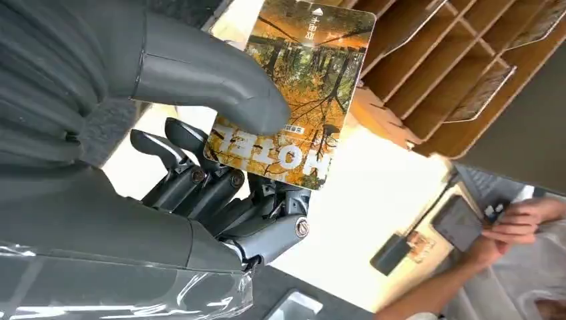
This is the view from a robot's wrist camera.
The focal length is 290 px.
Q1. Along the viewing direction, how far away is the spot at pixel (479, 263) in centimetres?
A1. 60.1 cm.

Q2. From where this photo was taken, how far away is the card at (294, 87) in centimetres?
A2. 12.3 cm.

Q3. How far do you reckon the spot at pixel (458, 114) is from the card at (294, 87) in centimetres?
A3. 20.0 cm.

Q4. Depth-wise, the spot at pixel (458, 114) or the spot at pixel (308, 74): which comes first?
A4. The spot at pixel (308, 74).

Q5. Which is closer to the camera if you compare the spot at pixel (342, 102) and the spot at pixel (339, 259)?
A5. The spot at pixel (342, 102).

